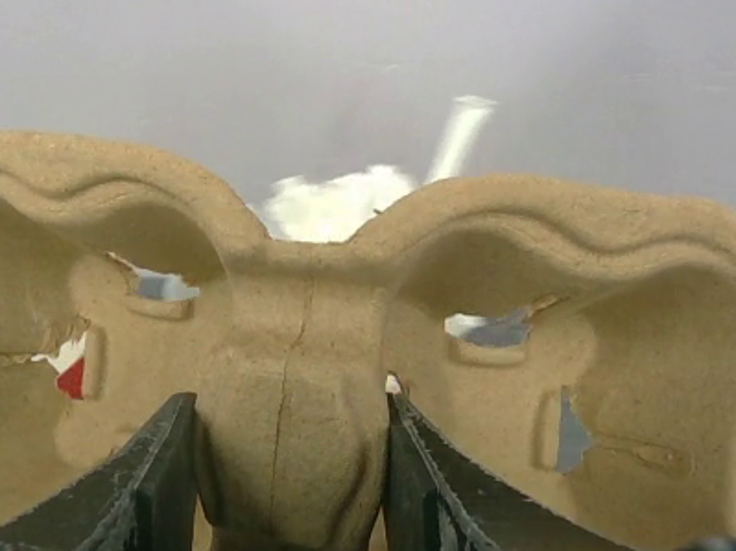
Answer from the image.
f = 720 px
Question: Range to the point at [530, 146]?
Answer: About 579 millimeters from the camera.

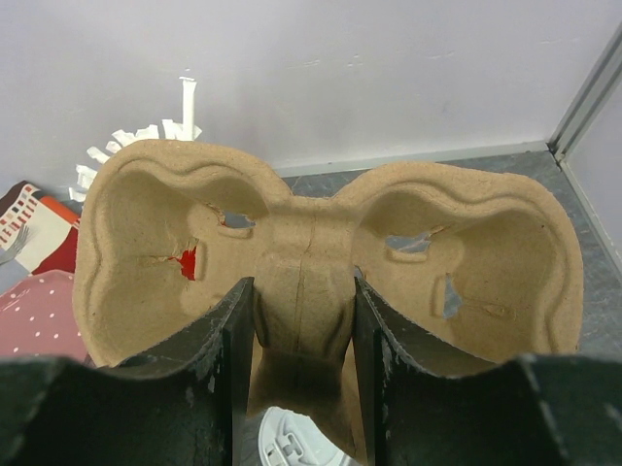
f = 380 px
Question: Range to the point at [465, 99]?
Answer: About 582 millimeters from the camera.

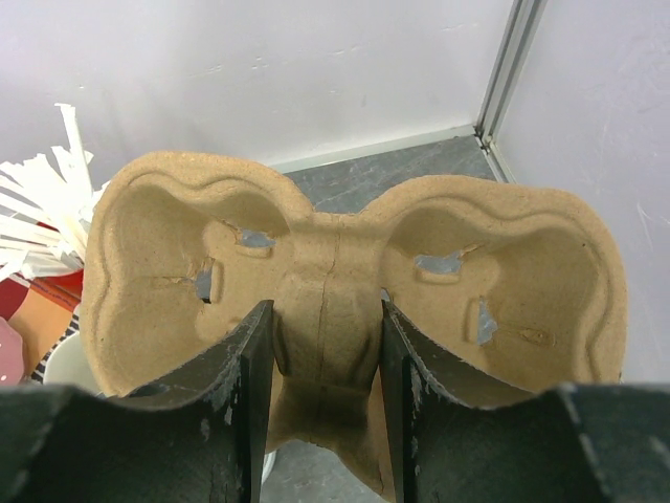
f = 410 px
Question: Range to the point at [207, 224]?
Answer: About 182 millimeters from the camera.

